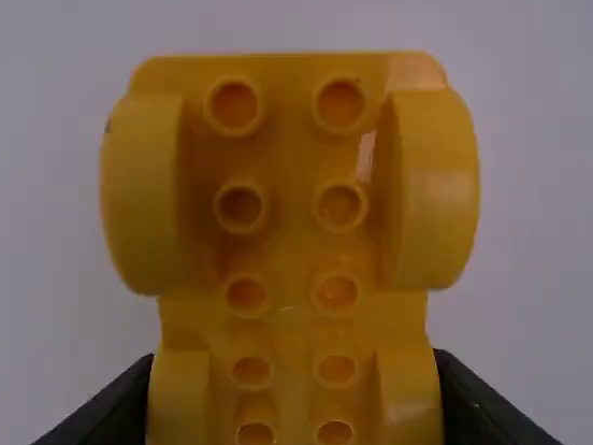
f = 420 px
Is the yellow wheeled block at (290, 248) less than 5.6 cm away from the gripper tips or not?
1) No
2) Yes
2)
